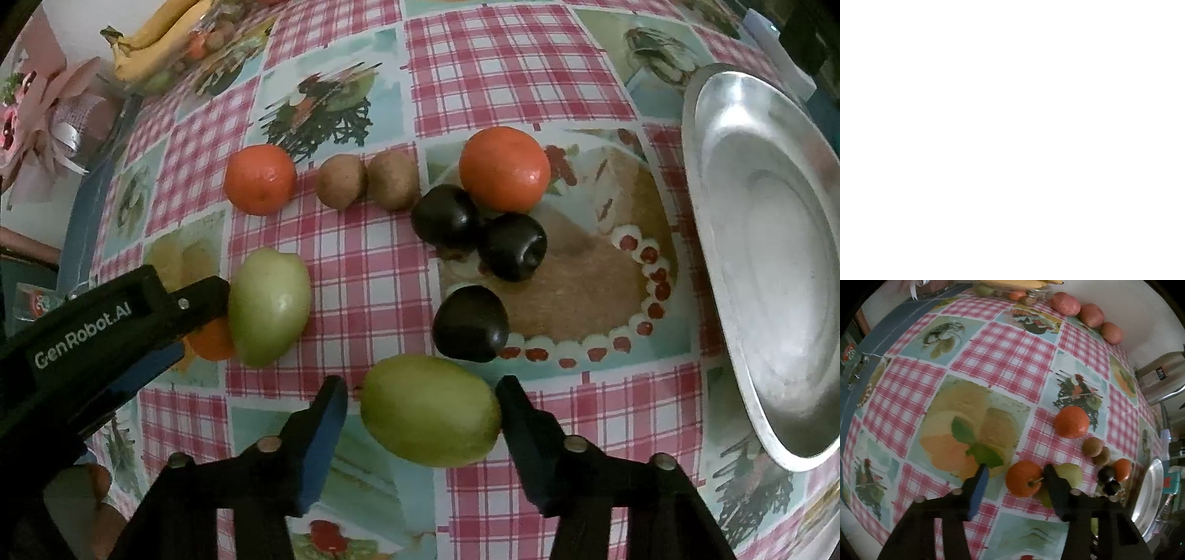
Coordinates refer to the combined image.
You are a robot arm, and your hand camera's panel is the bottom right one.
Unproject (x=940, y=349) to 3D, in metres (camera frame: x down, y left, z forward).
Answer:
(-0.119, 0.107, 0.142)

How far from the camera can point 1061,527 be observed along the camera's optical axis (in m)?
0.133

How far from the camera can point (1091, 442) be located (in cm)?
14.3

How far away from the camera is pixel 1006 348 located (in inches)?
6.34

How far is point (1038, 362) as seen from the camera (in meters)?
0.167

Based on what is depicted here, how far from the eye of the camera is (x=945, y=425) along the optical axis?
12.9 centimetres

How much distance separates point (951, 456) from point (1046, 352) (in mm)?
194

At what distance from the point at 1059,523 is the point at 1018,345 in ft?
0.835

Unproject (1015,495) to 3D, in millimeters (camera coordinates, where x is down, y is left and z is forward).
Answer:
(59, -1, 113)

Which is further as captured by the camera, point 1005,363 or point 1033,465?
point 1005,363

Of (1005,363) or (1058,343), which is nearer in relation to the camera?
(1005,363)

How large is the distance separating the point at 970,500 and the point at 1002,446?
7.5cm

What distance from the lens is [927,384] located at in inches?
5.17

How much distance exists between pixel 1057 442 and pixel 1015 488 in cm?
7.6

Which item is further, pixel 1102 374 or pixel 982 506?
pixel 1102 374

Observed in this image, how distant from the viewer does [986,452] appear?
0.134 metres

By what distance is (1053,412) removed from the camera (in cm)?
15.8
